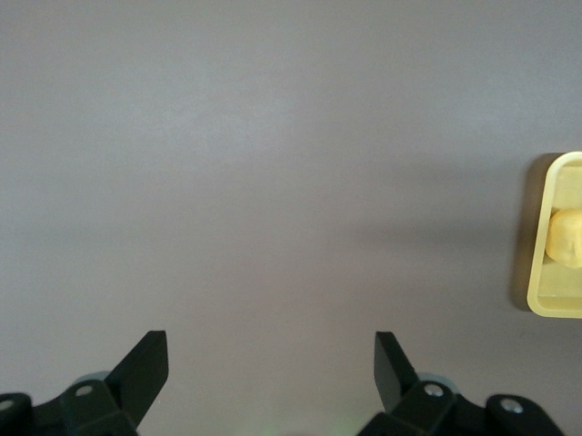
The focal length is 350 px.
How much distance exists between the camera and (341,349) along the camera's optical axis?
0.63 metres

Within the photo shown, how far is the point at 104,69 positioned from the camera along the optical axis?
56.7 centimetres

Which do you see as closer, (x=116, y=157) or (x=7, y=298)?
(x=116, y=157)

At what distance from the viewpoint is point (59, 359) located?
2.284ft

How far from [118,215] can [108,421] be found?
59.7 centimetres

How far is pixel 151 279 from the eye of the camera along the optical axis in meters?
0.64

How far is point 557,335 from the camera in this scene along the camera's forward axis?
1.906 feet

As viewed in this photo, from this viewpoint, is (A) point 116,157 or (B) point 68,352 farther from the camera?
(B) point 68,352

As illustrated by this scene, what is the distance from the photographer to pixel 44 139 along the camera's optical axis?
604 mm

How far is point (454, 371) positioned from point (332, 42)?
58.5 cm

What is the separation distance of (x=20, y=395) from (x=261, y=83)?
52.2 centimetres

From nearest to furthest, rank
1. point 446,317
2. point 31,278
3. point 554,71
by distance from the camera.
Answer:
point 554,71, point 446,317, point 31,278

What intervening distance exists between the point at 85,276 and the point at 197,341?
24.1cm

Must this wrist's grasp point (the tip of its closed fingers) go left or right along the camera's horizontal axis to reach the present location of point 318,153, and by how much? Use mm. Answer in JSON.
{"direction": "right", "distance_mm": 50}

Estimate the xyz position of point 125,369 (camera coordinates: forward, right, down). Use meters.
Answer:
(0.118, -0.057, 0.050)

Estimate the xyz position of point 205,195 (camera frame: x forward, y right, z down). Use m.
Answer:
(0.596, -0.150, -0.044)

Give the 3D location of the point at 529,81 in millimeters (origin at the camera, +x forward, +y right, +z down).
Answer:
(511, 345, -206)

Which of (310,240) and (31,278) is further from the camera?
(31,278)

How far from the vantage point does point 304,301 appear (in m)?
0.61

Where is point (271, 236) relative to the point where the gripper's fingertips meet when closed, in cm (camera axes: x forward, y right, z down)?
(43.4, -2.8, -3.7)

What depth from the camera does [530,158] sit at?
0.53 m

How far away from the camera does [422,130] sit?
1.771 ft

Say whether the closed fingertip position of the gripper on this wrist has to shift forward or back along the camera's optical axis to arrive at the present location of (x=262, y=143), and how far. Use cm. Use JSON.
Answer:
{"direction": "forward", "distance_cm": 40.5}

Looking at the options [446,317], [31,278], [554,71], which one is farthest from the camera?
[31,278]

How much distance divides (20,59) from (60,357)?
21.70 inches

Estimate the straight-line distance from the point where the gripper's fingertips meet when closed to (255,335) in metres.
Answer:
0.50

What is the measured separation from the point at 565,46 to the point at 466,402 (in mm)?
598
